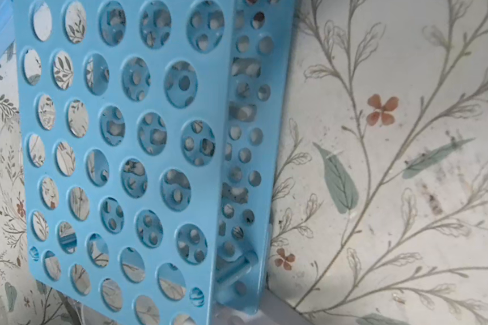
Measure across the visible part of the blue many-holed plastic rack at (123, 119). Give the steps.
True size ≈ 13.4 cm
Edges: (21, 119), (280, 119)
Size in the image = 280 − 21 = 259 px
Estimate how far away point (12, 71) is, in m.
0.296
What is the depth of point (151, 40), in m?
0.154
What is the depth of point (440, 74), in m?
0.154
